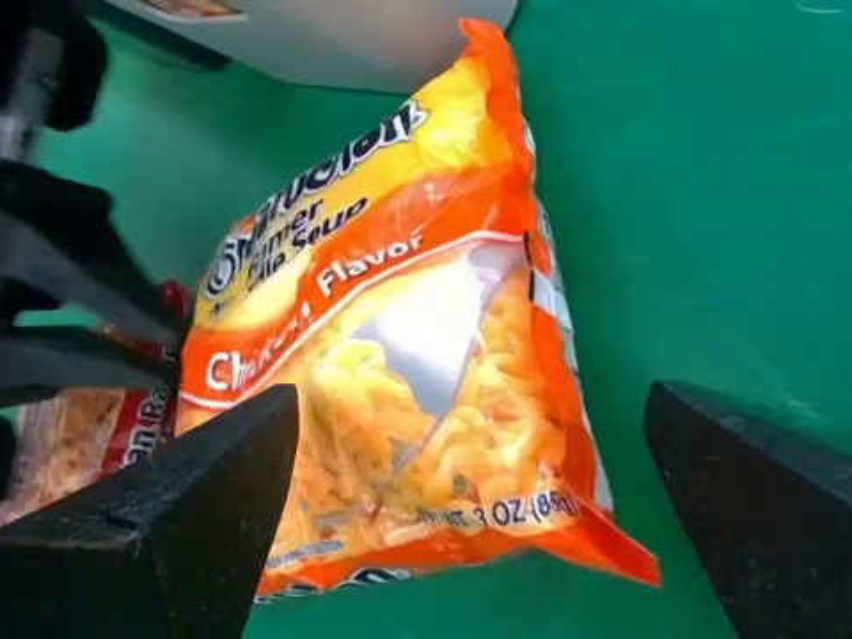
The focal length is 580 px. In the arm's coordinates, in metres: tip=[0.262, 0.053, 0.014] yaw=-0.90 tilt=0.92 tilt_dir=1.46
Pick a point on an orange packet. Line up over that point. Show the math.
Orange packet: pixel (403, 338)
Spot straight below the gripper: (489, 416)
Gap right in the picture: about -0.009 m
Gap up in the picture: about 0.013 m
Picture right, in the arm's axes = (cos(yaw), sin(yaw)) = (cos(-0.90), sin(-0.90)) = (0.622, -0.783)
Picture up, in the arm's axes = (-sin(yaw), cos(yaw)) = (0.783, 0.622)
Move = gap right * picture right + gap up * picture up = -0.009 * (0.622, -0.783) + 0.013 * (0.783, 0.622) = (0.005, 0.015) m
Target = tip + move = (0.262, 0.053) + (0.005, 0.015) = (0.267, 0.068) m
Length of the move = sqrt(0.005^2 + 0.015^2) = 0.016 m
Already lined up (within 0.02 m)? 0.016 < 0.02, so yes
